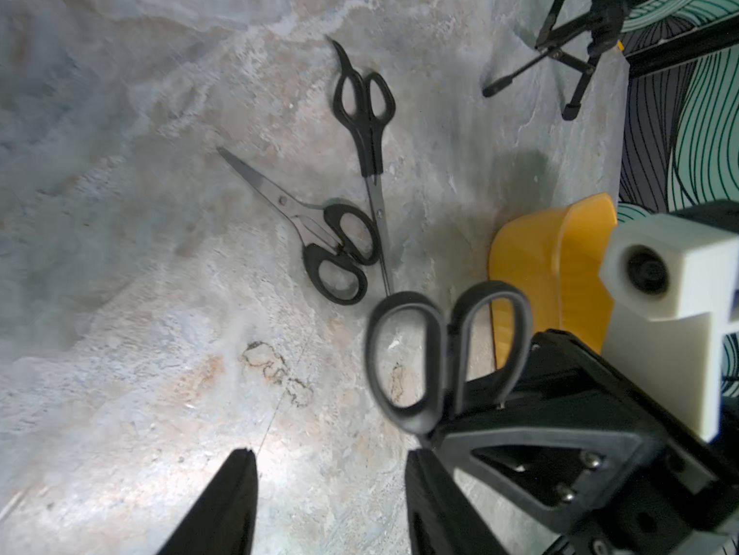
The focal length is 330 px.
I want to know how far the storage box at column 551, row 267 is from the camera.
A. 28.7 cm
B. 43.6 cm
Answer: A
I want to know how far the table at column 73, row 287 is from the camera.
A. 5.6 cm
B. 8.2 cm
C. 12.0 cm
Answer: C
I want to know how far the spot at pixel column 372, row 178 is from the camera.
A. 13.4 cm
B. 22.9 cm
Answer: B
I want to know how far the spot at pixel column 364, row 75 is from the camera.
A. 11.8 cm
B. 41.9 cm
C. 22.2 cm
D. 6.2 cm
Answer: C
I want to know how far the spot at pixel column 378, row 255 is from the camera.
A. 12.0 cm
B. 22.7 cm
Answer: B
I want to know how far the spot at pixel column 695, row 479 is from the camera.
A. 20.6 cm
B. 10.2 cm
C. 29.3 cm
D. 14.5 cm
Answer: D
If I'm looking through this camera, how far away is the spot at pixel column 427, row 9?
A. 115.7 cm
B. 12.5 cm
C. 55.0 cm
D. 26.2 cm
Answer: D
